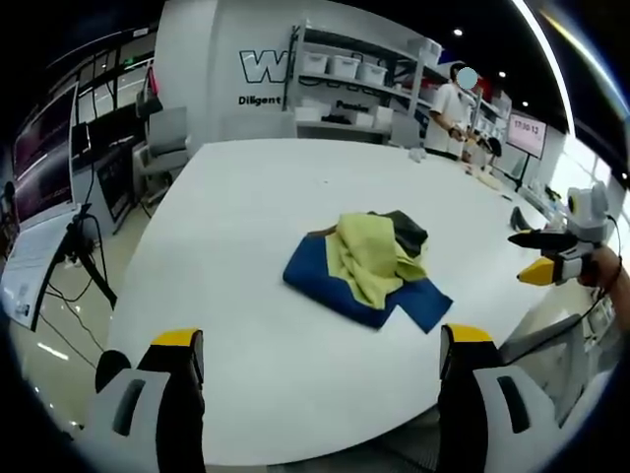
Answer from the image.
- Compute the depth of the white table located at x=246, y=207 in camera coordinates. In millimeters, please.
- 455 mm
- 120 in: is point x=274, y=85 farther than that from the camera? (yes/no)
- no
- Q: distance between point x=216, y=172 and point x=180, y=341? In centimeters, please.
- 64.4 cm
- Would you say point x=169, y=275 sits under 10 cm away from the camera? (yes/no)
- no
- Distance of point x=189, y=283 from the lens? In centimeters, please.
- 27.6 cm
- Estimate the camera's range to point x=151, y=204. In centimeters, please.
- 165.3 cm
